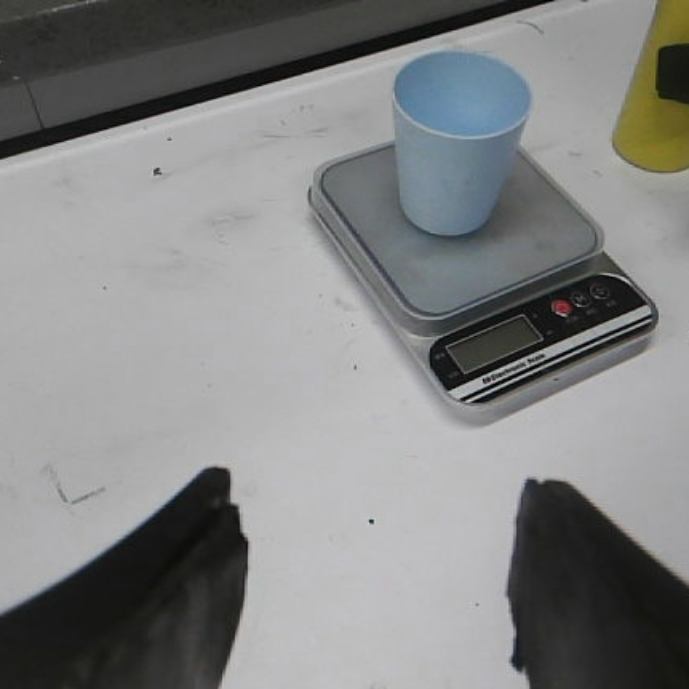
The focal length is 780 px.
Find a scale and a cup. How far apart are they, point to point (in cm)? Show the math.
Scale: at (510, 310), depth ≈ 45.6 cm
Cup: at (461, 103), depth ≈ 45.4 cm
Difference across the image ≈ 12.3 cm
Depth difference = 45.6 - 45.4 = 0.2 cm
Distance = √(difference across the image² + depth difference²) = √(12.3² + 0.2²) = 12.3 cm
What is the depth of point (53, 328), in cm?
46.0
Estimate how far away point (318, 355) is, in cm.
45.7
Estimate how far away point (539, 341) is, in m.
0.444
